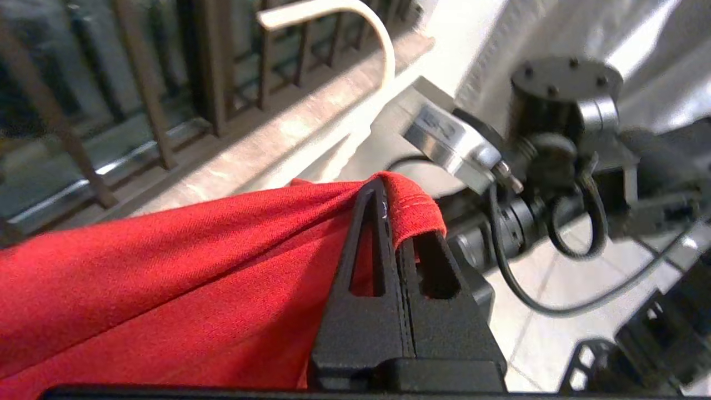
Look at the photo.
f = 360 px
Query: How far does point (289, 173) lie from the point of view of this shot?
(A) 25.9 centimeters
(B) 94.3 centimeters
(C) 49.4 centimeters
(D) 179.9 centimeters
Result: B
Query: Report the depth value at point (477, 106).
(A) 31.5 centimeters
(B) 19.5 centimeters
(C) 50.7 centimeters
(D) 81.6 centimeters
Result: D
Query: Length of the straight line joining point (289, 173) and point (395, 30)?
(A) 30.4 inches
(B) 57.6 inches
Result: A
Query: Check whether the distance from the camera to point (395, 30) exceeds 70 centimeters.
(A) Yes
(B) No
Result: A
